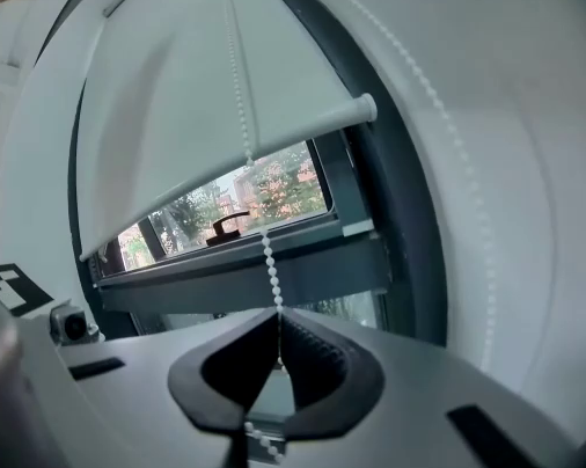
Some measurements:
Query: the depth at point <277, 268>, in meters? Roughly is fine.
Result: About 0.22 meters
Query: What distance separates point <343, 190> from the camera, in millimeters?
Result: About 174 millimeters
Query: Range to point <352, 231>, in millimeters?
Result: About 177 millimeters
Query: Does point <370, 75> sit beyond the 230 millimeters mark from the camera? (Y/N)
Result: N
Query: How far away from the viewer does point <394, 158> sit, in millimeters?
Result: About 129 millimeters
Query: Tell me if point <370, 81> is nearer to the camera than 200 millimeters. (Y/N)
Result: Y
